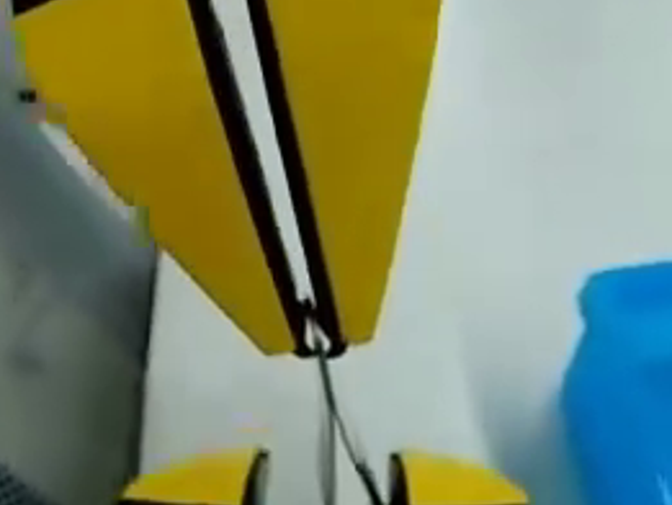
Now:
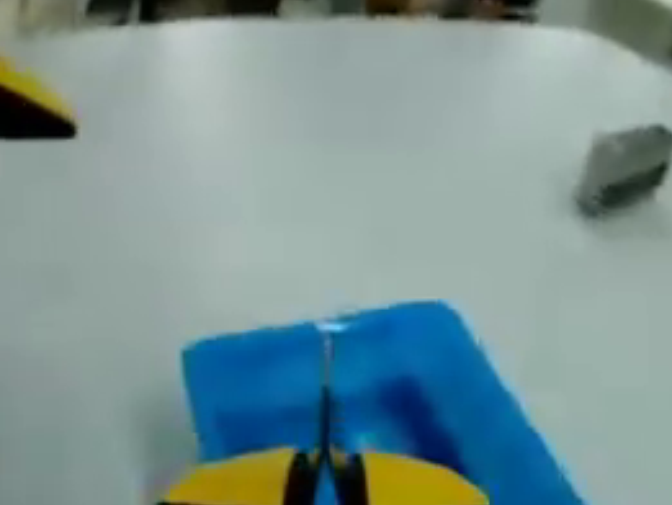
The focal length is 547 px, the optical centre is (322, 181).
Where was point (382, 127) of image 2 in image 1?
[664, 68]
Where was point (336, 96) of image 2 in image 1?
[609, 34]
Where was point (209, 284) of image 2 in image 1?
[530, 224]
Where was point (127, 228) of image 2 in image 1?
[420, 157]
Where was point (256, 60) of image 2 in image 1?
out of view
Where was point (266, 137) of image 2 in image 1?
[551, 70]
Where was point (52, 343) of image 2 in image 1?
hidden
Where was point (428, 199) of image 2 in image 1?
out of view
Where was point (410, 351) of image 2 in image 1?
out of view
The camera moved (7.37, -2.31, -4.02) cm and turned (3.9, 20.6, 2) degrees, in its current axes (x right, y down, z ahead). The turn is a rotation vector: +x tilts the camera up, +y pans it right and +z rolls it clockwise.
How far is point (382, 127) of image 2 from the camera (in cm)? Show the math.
Same point in image 1: (664, 68)
Lens distortion: too large to triangulate
Depth by eye ~ 51.8 cm
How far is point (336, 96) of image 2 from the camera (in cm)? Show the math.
Same point in image 1: (609, 34)
Lens distortion: too large to triangulate
Depth by eye ~ 56.4 cm
